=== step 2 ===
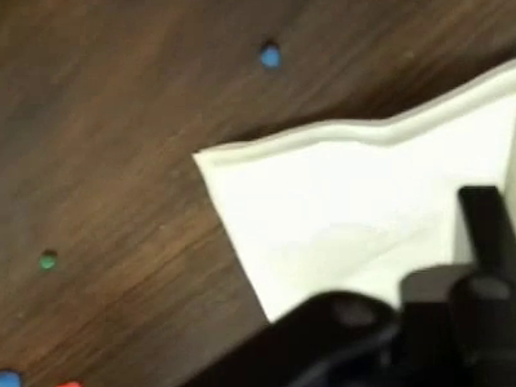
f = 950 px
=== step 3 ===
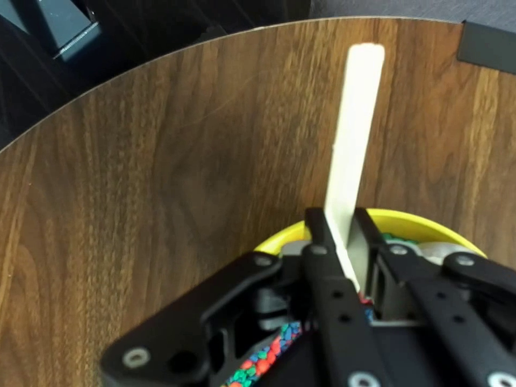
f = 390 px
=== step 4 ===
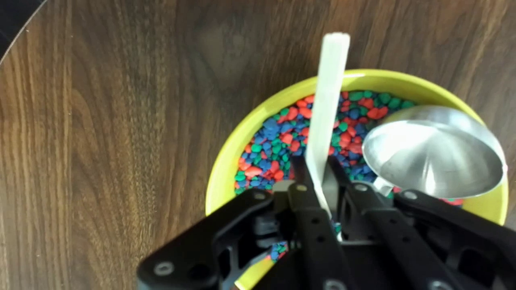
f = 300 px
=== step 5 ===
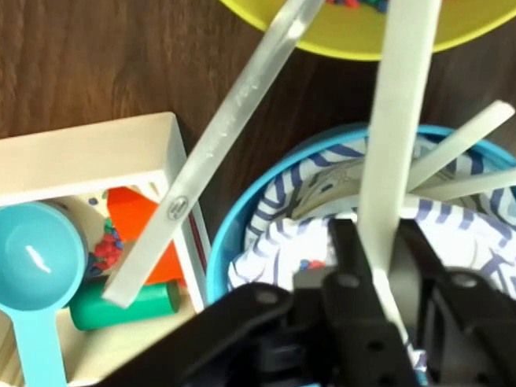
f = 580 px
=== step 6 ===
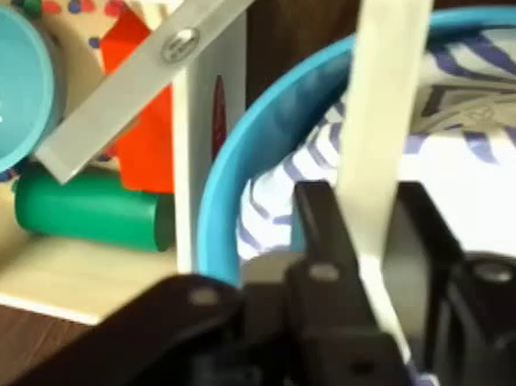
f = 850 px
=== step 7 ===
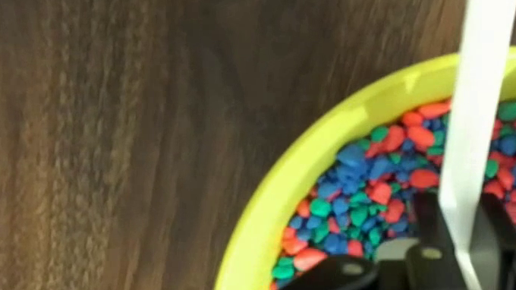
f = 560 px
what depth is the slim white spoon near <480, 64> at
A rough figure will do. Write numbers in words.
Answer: Thirteen centimetres
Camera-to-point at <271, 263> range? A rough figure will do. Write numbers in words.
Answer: Eighteen centimetres
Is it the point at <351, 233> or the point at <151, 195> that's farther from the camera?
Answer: The point at <151, 195>
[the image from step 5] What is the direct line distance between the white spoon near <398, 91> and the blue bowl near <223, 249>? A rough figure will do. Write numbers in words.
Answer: Sixteen centimetres
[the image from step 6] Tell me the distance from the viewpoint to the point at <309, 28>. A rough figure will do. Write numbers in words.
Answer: Twenty-nine centimetres
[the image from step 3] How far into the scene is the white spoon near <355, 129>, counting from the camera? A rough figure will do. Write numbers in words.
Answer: Fourteen centimetres
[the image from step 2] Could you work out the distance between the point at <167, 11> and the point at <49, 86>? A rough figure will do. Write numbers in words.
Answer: Four centimetres
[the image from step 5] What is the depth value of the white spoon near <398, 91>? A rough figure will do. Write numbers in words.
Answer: Fourteen centimetres
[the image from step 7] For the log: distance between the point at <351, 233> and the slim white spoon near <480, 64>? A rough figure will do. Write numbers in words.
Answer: Eight centimetres
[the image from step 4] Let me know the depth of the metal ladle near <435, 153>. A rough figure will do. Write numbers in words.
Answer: Sixteen centimetres
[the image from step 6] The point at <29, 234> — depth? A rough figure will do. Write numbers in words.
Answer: Thirty-four centimetres
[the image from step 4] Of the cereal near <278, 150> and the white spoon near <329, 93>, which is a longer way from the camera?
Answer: The cereal
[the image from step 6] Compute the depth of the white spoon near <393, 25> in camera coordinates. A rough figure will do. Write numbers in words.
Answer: Fourteen centimetres
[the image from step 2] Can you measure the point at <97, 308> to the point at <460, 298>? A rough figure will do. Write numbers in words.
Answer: Nineteen centimetres
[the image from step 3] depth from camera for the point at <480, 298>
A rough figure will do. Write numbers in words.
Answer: Eleven centimetres
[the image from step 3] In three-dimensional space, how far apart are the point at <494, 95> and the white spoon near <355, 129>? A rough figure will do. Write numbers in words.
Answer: Eighteen centimetres
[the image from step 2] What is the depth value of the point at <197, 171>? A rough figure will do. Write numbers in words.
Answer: Twenty-six centimetres
